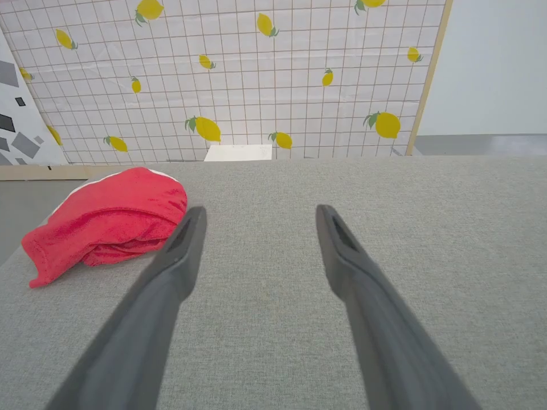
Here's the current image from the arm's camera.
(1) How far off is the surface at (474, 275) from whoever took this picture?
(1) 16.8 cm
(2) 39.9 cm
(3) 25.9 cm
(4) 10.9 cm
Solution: (3)
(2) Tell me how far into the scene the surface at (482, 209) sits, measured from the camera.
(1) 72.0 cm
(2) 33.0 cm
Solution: (2)
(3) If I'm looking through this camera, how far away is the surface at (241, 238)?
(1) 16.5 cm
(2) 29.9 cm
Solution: (2)
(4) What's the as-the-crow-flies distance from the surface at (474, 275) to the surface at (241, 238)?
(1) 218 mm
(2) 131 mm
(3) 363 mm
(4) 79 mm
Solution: (1)
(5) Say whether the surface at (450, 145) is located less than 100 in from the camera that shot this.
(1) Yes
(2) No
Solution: (1)
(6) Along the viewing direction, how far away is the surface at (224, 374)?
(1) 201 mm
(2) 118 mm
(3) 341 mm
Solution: (1)
